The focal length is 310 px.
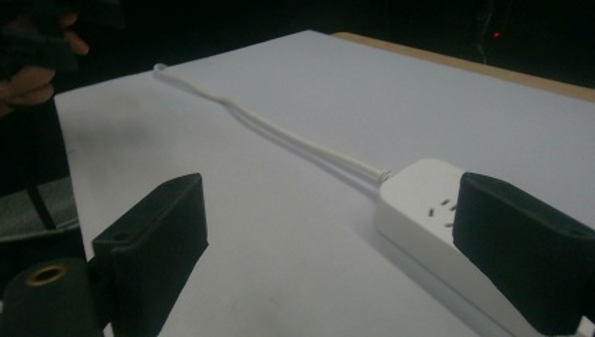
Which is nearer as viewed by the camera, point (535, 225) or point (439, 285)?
point (535, 225)

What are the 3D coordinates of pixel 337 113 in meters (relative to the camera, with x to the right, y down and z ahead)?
(0.048, -0.066, 0.366)

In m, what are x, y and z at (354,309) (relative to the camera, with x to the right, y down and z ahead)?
(0.033, 0.081, 0.174)

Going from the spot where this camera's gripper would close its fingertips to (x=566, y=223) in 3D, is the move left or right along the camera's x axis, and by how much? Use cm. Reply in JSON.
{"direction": "right", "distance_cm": 5.1}

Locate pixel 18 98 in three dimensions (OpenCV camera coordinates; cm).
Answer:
(-24.3, -6.0, 26.4)

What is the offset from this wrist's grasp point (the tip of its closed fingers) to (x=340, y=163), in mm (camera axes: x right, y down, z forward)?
(29, -11, 154)

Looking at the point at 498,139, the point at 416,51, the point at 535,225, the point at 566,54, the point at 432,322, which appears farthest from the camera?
the point at 566,54

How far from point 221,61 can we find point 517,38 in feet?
5.44

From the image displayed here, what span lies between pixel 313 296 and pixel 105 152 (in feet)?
0.89

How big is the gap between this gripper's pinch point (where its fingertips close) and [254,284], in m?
0.11

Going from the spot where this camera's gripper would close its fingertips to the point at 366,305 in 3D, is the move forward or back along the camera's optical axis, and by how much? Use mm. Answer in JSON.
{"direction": "forward", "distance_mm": 63}

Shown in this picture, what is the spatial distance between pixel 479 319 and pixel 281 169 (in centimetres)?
18.3

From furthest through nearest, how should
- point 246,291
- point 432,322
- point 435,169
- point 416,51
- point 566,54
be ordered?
point 566,54 > point 416,51 > point 435,169 > point 246,291 > point 432,322

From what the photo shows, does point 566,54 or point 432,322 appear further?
point 566,54

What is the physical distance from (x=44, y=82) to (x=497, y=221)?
13.35 inches

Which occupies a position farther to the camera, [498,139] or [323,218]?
[498,139]

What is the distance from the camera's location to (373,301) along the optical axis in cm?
17.7

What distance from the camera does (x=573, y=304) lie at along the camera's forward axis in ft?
0.21

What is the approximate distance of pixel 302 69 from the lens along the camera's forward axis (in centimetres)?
49.4

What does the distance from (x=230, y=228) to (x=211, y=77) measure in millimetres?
333

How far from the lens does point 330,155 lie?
0.884ft

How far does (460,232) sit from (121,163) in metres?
0.31

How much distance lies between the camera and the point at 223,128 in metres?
0.35

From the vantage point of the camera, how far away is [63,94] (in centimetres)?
46.5

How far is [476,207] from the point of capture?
0.283 ft

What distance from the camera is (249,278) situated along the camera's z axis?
0.635ft

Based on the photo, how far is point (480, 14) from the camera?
5.312ft
